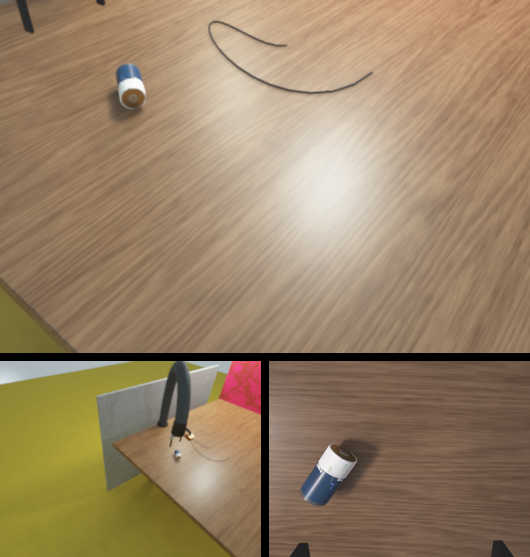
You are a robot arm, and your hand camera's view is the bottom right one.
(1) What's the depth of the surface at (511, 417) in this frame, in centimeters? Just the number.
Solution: 22.1
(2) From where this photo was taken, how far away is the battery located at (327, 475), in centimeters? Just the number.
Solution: 19.8
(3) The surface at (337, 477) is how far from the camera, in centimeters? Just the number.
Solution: 20.3
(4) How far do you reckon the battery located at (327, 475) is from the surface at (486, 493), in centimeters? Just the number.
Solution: 18.7
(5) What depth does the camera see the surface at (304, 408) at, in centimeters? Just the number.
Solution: 21.1
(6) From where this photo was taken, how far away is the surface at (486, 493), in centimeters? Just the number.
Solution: 24.6
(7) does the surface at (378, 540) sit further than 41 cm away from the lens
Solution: No.
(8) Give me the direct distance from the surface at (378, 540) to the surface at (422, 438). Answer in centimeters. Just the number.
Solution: 14.4
